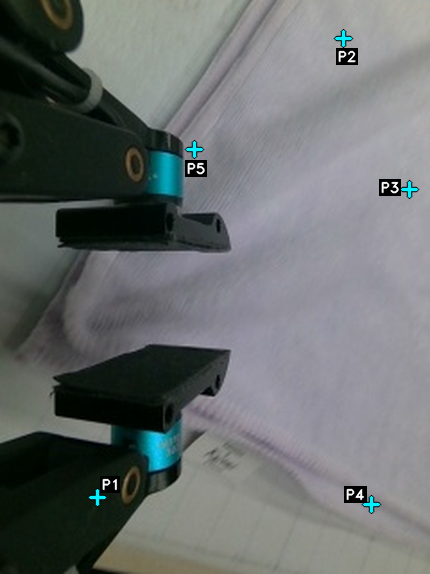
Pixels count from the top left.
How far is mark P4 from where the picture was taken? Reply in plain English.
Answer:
The depth of mark P4 is 19.8 cm.
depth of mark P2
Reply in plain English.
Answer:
In this image, the depth of mark P2 is roughly 16.6 cm.
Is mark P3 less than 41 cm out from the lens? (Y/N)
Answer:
Y
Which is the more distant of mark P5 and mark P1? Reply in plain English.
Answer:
Of mark P5 and mark P1, the more remote from the camera is mark P5.
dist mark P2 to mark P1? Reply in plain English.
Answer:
The segment joining mark P2 and mark P1 has a length of 19.3 cm.
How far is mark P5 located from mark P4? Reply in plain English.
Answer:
Taking depth into account, mark P5 and mark P4 are 18.9 cm apart.
